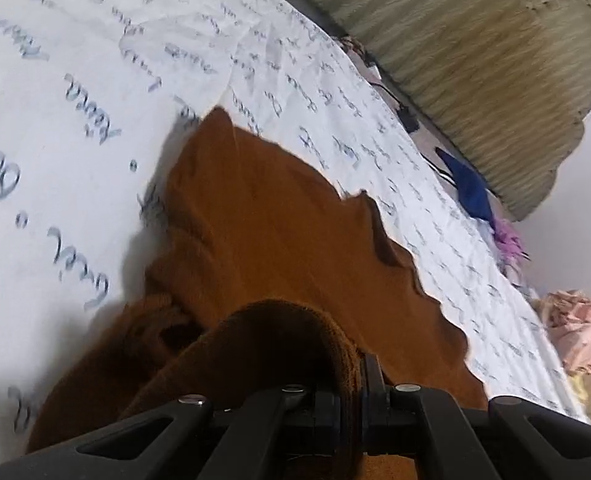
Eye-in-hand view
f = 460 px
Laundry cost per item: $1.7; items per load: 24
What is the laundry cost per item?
$1.7 per item
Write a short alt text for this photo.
A gripper reaches over a crumpled brown cloth on a white surface patterned with dark writing.
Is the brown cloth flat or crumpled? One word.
Crumpled
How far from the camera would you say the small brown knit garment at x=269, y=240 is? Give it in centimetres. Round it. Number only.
28
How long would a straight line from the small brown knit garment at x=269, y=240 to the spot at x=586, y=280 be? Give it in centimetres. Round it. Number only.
232
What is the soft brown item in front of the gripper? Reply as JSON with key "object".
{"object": "cloth"}
